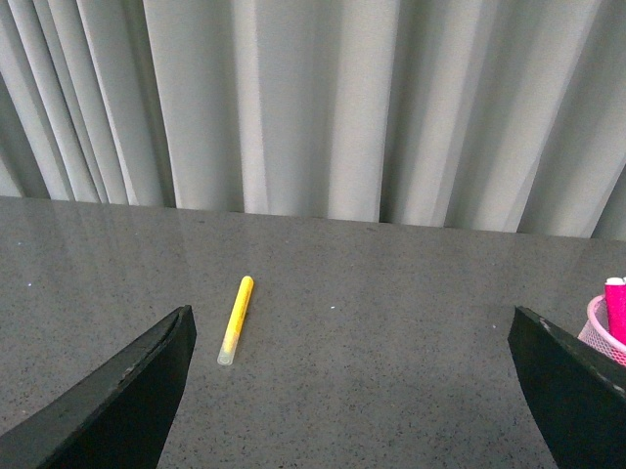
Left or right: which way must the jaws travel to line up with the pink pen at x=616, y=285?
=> right
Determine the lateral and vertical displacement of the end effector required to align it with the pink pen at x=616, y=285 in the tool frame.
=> 26.9 cm right and 14.4 cm down
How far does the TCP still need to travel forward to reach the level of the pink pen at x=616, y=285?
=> about 20.8 cm
